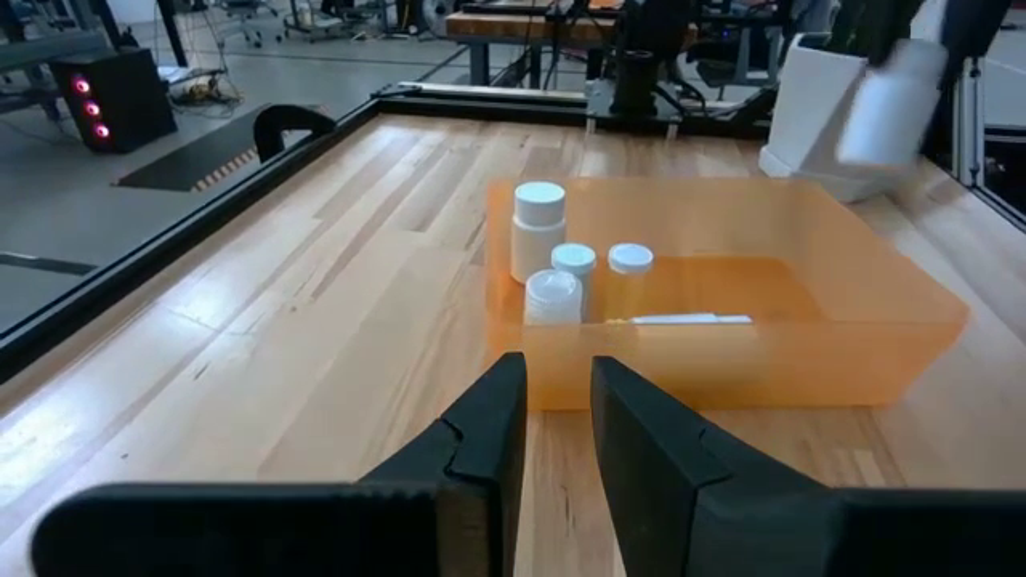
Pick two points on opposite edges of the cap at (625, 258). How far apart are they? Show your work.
Physical span: about 2.6 cm
Opposite edges: (609, 258), (653, 258)
Apparent span = 653 - 609 = 44 px
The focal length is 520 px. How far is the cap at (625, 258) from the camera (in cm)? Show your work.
Distance from the camera = focal length * physical span / apparent span = 520 * 2.6 / 44 = 30.7 cm
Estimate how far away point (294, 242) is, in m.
0.451
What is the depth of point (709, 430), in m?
0.074
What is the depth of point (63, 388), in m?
0.303
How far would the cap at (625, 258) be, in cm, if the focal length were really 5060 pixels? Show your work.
Distance from the camera = focal length * physical span / apparent span = 5060 * 2.6 / 44 = 299.0 cm
